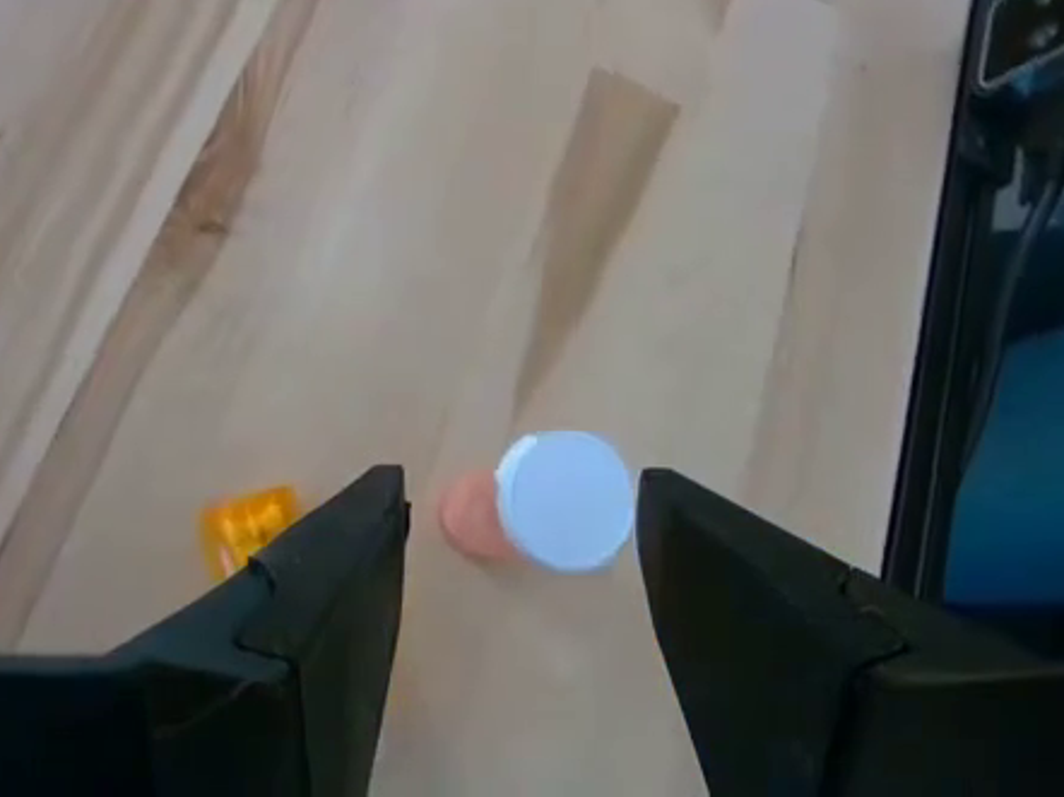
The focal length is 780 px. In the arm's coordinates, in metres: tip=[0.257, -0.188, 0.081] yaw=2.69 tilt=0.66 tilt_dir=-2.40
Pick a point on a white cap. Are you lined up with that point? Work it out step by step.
White cap: at (564, 475)
Spot straight below the gripper: (490, 517)
Offset right in the picture ≈ 0.014 m
Offset up in the picture ≈ 0.008 m
Picture right, in the arm's axes = (cos(yaw), sin(yaw)) = (cos(2.69), sin(2.69)) = (-0.900, 0.436)
Picture up, in the arm's axes = (-sin(yaw), cos(yaw)) = (-0.436, -0.900)
Move = offset right × picture right + offset up × picture up = 0.014 × (-0.900, 0.436) + 0.008 × (-0.436, -0.900) = (-0.016, -0.001) m
Target = tip + move = (0.257, -0.188) + (-0.016, -0.001) = (0.241, -0.189) m
Distance to move = √((-0.016)² + (-0.001)²) = 0.016 m
Lined up (within 0.02 m)? 0.016 < 0.02, so yes
